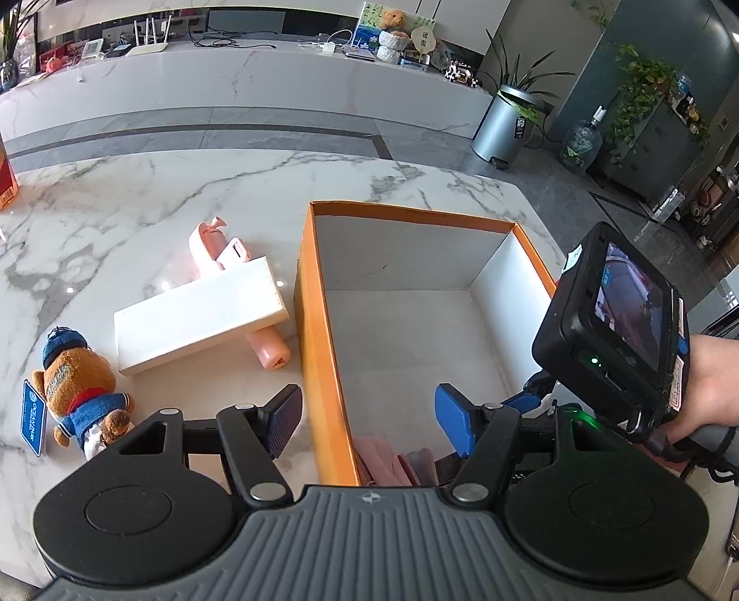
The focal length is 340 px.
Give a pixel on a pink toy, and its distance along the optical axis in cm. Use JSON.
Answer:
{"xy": [216, 249], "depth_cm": 31.7}

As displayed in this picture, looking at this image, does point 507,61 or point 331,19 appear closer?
point 331,19

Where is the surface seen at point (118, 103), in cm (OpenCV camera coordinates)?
(-122.7, -99.8, 111.3)

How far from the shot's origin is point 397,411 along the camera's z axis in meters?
0.303

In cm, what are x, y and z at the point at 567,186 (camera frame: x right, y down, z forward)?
(130.2, -81.1, 190.9)

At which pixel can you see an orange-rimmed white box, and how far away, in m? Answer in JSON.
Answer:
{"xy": [319, 351], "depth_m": 0.210}

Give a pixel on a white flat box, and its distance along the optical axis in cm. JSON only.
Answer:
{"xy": [198, 319], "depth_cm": 25.3}

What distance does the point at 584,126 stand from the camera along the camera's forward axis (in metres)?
1.896

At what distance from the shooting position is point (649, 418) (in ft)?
0.343

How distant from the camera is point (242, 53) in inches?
45.42

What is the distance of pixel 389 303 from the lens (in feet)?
1.213

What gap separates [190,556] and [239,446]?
0.036 meters

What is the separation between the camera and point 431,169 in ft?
1.926

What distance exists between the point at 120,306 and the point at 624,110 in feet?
9.743

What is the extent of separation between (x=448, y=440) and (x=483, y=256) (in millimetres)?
200

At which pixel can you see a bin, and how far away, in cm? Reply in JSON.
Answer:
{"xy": [503, 125], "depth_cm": 150.1}

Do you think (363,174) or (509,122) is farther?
(509,122)

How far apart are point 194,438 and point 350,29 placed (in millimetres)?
1998

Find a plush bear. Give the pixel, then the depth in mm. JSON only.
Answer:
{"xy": [78, 378], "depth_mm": 186}

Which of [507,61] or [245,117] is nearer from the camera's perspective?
[245,117]

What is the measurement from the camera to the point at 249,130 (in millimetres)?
1269

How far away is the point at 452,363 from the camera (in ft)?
1.144
